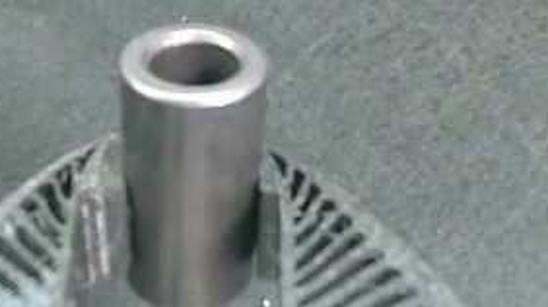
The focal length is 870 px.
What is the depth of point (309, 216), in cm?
11.1
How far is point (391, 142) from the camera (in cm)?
17.3
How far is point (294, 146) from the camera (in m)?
0.173
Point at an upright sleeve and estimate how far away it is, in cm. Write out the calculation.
Pixel: (195, 117)
Opposite edges: (121, 167), (259, 167)
Size in the image = 259 - 121 = 138 px
Real size: about 1.8 cm
Depth = focal length * real size / size in the image = 870 * 1.8 / 138 = 11.3 cm
